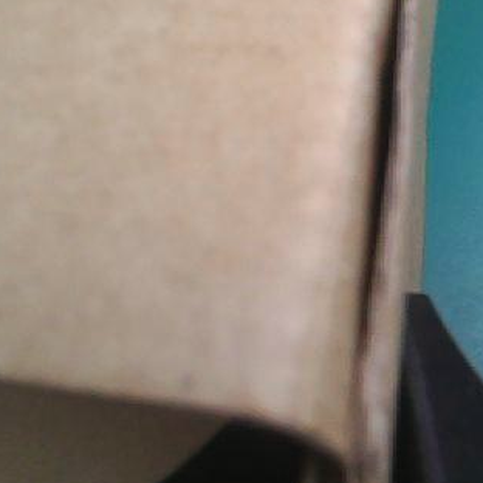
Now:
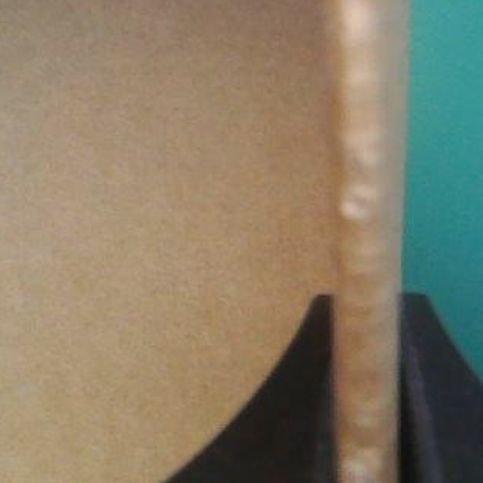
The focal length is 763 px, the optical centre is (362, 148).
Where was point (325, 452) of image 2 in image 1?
on the gripper
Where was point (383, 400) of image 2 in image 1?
moved
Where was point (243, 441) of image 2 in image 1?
on the gripper
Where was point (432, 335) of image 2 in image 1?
on the gripper
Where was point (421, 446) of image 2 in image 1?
on the gripper
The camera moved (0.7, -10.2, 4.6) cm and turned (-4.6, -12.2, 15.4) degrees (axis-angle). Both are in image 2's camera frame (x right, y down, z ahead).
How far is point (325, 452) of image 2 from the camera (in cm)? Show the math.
Match in image 1: it moves with the camera, so can't triangulate
Estimated depth ≈ 7.7 cm
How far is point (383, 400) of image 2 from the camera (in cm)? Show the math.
Match in image 1: it moved, so can't triangulate
Estimated depth ≈ 8.6 cm
